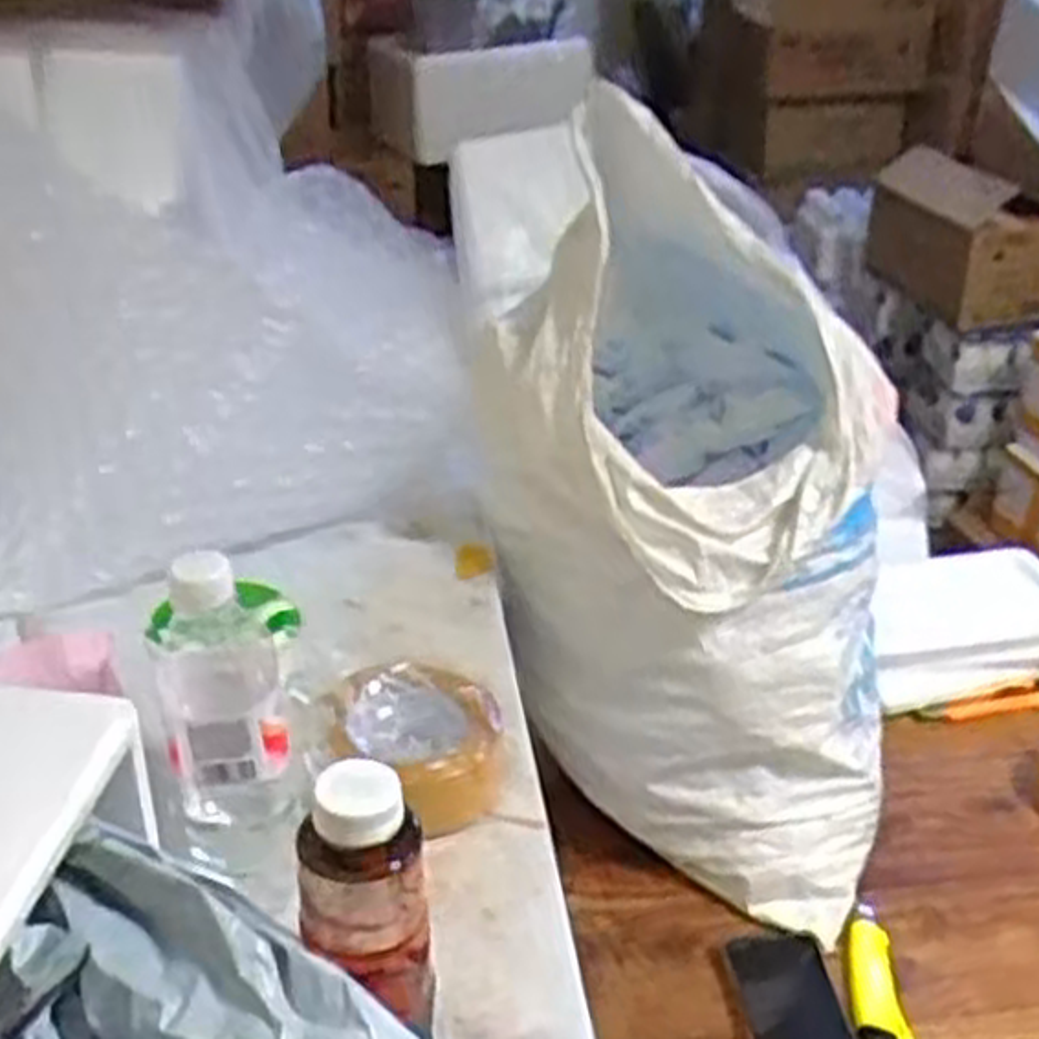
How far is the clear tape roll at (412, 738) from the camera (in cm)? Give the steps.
Endpoints: (425, 663), (425, 838)
True span: about 11.0 cm
Apparent span = 838 - 663 = 175 px
Focal length: about 1370 px
Distance from the camera = focal length * true span / apparent span = 1370 * 11.0 / 175 = 86.1 cm
